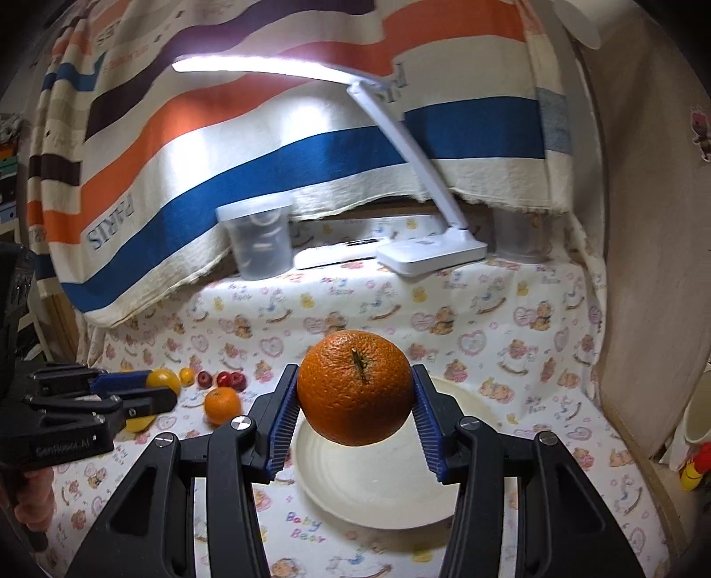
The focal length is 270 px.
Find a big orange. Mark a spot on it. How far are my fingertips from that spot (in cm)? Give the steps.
Where the fingertips would meet: at (357, 375), depth ≈ 12.9 cm
Big orange: at (354, 382), depth ≈ 9.2 cm
Ahead = object depth − fingertip depth = 9.2 − 12.9 = -3.7 cm
Right of the fingertips ≈ -0.2 cm
Down from the fingertips ≈ -0.8 cm
Straight-line distance = √(ahead² + right² + down²) = √((-3.7)² + (-0.2)² + (-0.8)²) = 3.8 cm
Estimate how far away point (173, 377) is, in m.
0.154
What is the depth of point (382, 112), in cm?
23.8
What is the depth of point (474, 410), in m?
0.253
